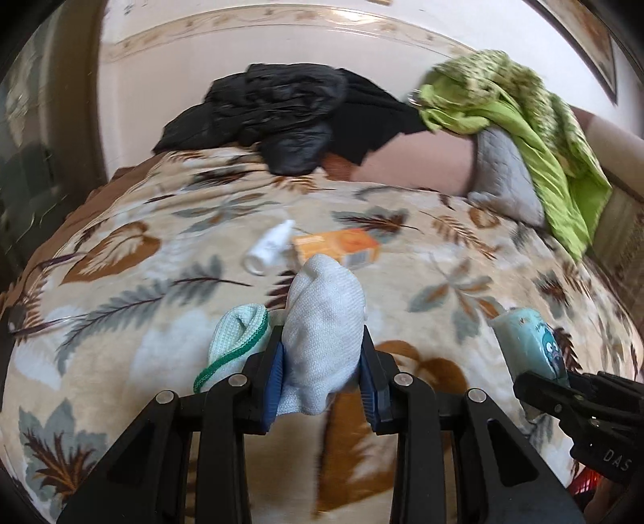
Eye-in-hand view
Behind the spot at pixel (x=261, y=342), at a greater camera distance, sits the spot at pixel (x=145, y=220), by 0.196 m.
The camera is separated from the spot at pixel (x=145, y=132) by 0.683 m.
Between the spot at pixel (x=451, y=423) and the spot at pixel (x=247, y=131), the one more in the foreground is the spot at pixel (x=451, y=423).
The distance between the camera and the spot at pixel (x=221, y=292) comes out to 0.231 m.
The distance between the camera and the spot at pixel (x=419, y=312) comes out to 0.248 m.
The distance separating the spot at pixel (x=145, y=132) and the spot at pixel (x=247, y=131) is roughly 0.591 m.
